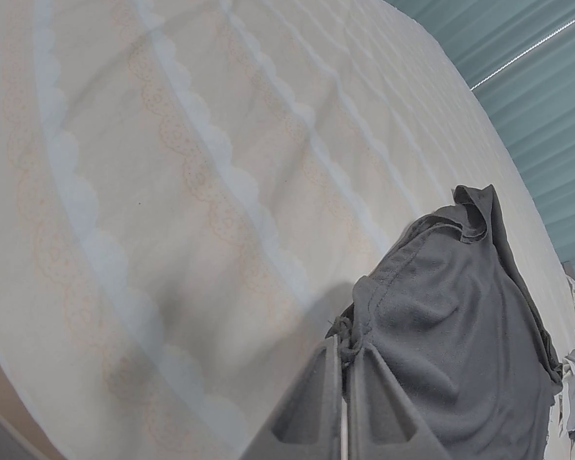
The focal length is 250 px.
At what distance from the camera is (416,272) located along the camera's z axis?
0.600 ft

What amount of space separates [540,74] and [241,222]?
1.659 m

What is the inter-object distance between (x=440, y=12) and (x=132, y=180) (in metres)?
1.749

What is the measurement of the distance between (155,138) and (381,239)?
0.164m

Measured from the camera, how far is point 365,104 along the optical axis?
0.243 meters

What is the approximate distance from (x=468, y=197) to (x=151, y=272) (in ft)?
1.083

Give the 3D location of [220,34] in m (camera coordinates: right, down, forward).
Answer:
(-0.061, -0.153, 0.172)

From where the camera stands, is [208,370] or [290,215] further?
[290,215]

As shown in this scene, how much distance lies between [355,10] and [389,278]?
1.611 feet

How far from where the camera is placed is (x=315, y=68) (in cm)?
22.0

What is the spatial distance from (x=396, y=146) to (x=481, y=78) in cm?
142.6

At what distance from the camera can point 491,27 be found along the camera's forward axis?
0.824 metres

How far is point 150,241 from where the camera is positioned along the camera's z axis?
0.371ft

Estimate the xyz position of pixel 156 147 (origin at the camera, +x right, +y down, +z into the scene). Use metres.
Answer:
(-0.070, -0.041, 0.126)

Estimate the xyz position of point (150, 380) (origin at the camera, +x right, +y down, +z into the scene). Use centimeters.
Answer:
(-6.0, 6.2, 9.5)

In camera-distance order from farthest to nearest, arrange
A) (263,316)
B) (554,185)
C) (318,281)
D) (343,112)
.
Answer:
(554,185) > (343,112) > (318,281) > (263,316)

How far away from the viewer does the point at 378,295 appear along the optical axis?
6.05 inches

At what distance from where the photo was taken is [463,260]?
0.227 m

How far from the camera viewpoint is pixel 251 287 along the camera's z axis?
0.130m

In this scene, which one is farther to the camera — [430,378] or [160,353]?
[430,378]

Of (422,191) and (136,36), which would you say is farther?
(422,191)

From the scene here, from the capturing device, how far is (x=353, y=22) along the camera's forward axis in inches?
13.03

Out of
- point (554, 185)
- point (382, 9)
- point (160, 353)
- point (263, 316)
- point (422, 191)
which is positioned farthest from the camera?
point (554, 185)
